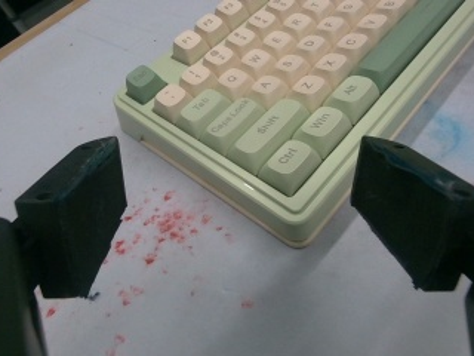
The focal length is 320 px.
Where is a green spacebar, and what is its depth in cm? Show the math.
Position in the image: (382, 64)
Endpoints: (395, 25), (421, 48)
Span in the image = sqrt((421 - 395)^2 + (48 - 25)^2) = 35 px
True span ≈ 1.8 cm
Distance = focal length * true span / span in the image = 320 * 1.8 / 35 = 16.5 cm
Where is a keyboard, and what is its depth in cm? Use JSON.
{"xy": [286, 77], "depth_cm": 16.4}
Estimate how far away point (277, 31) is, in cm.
18.5
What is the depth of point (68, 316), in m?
0.149
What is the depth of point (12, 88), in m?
0.305
